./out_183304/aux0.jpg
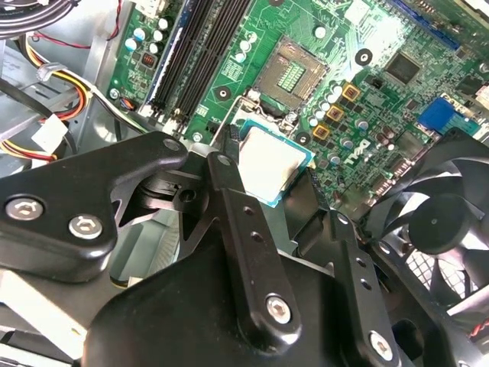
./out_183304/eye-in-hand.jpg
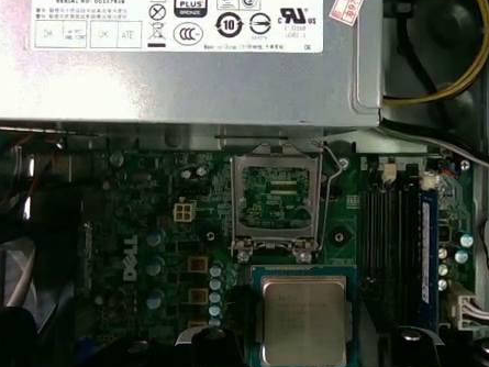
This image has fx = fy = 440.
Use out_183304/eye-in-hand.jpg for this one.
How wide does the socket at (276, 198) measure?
50 mm

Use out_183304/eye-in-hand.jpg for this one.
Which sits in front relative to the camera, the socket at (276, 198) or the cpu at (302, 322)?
the cpu

